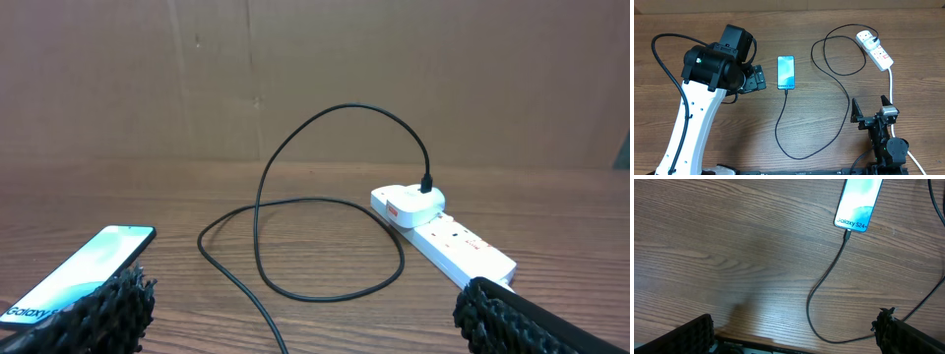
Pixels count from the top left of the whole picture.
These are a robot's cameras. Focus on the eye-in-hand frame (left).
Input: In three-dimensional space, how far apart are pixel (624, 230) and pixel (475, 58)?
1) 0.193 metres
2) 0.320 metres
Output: 2
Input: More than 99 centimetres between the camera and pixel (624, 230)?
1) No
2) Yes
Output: 1
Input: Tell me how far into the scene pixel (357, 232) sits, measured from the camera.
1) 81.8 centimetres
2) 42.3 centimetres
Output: 2
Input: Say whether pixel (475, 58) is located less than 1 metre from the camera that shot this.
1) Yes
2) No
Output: 1
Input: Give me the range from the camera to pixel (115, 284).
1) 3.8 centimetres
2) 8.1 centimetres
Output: 2
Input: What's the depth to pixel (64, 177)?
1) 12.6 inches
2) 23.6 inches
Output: 2
